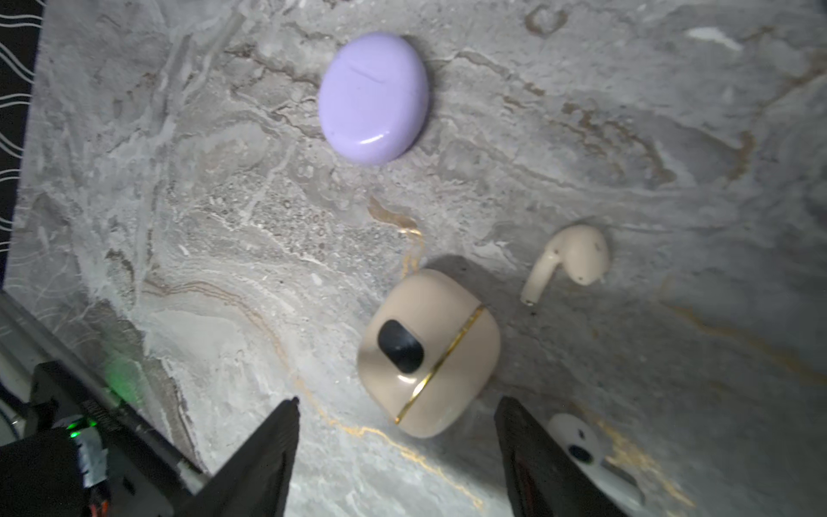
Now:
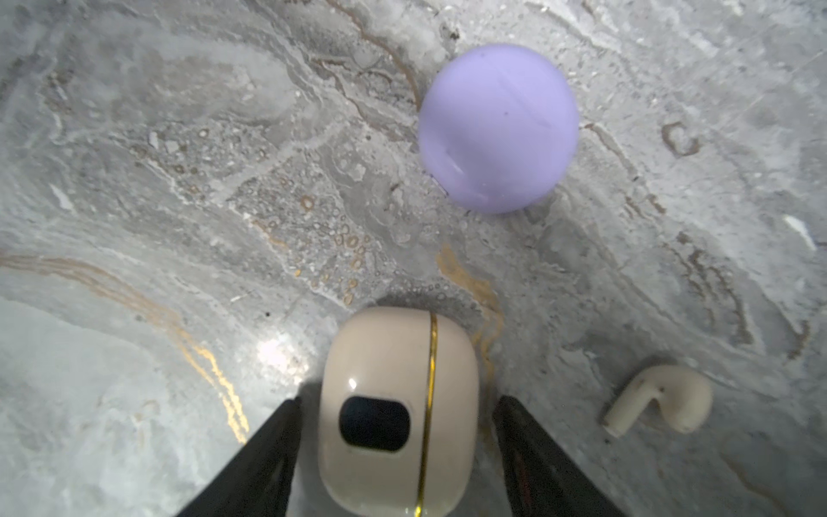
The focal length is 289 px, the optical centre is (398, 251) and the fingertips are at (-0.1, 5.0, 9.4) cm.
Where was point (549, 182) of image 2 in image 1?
[407, 121]
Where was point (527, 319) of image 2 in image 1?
[441, 231]
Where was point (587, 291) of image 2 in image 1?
[486, 191]
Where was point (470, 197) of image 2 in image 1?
[366, 157]
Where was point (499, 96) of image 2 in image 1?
[353, 78]
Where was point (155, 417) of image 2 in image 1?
[243, 359]
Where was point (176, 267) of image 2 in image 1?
[235, 269]
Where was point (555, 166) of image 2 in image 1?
[401, 107]
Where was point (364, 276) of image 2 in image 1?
[327, 239]
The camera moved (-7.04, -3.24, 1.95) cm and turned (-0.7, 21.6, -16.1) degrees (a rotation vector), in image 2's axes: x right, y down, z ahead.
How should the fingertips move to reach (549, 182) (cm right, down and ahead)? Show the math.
Match in image 1: (407, 121)
Lens distortion: small
Without the rotation = (407, 121) rotated by (0.7, -21.6, 16.1) degrees = (334, 104)
Disparity in x = 334 - 549 = -215 px
Pixels from centre = 334 - 398 = -64 px
Depth = (focal length × move right - pixels from centre × move ahead) / disparity = (289 × (-7.04) - (-64) × 1.95) / (-215) = (-2034.56 - (-124.8)) / (-215) = -1909.76 / (-215) = 8.9 cm
Right of the camera = (x - centre x) × depth / focal length = (549 - 398) × 8.9 / 289 = 4.7 cm
Down from the camera = (y - centre y) × depth / focal length = (182 - 251) × 8.9 / 289 = -2.1 cm
Offset = (right, down, depth) - fingertips = (4.7, -2.1, 8.9) - (-0.1, 5.0, 9.4) = (4.8, -7.1, -0.5) cm
Between the fingers? no
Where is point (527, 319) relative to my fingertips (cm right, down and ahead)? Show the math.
Match in image 1: (441, 231)
Lens distortion: small
Without the rotation = (441, 231) rotated by (0.7, -21.6, 16.1) degrees = (337, 225)
Disparity in x = 337 - 527 = -190 px
Pixels from centre = 337 - 398 = -61 px
Depth = (focal length × move right - pixels from centre × move ahead) / disparity = (289 × (-7.04) - (-61) × 1.95) / (-190) = (-2034.56 - (-118.95)) / (-190) = -1915.61 / (-190) = 10.1 cm
Right of the camera ≈ 4.5 cm
Down from the camera ≈ 2.2 cm
Offset = (right, down, depth) - fingertips = (4.5, 2.2, 10.1) - (-0.1, 5.0, 9.4) = (4.6, -2.8, 0.7) cm
Between the fingers? no
